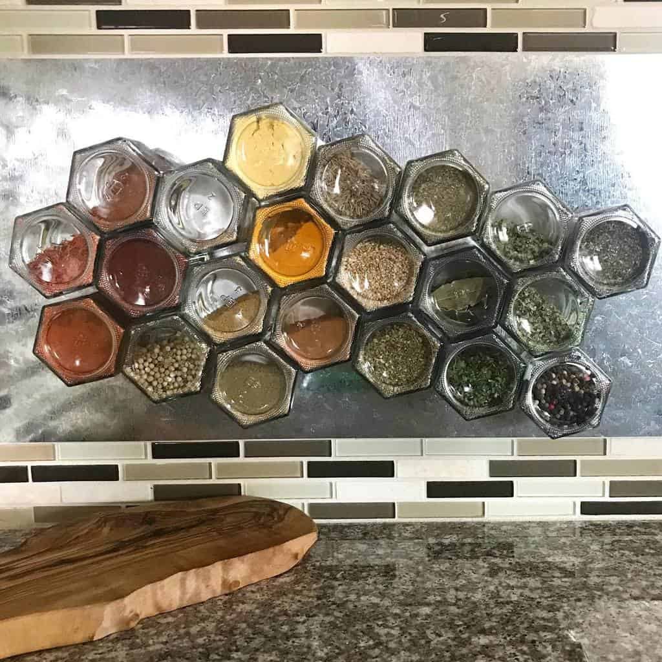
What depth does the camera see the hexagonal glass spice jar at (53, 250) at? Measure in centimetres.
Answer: Approx. 79 cm.
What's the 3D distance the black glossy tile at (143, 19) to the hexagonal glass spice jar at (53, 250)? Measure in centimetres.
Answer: Approx. 19 cm.
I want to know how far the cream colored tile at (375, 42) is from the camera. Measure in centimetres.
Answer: Approx. 78 cm.
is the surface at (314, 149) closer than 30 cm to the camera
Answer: No.
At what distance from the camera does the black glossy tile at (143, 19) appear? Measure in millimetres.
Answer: Approx. 779 mm.
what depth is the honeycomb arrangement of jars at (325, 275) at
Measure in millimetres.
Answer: Approx. 781 mm.
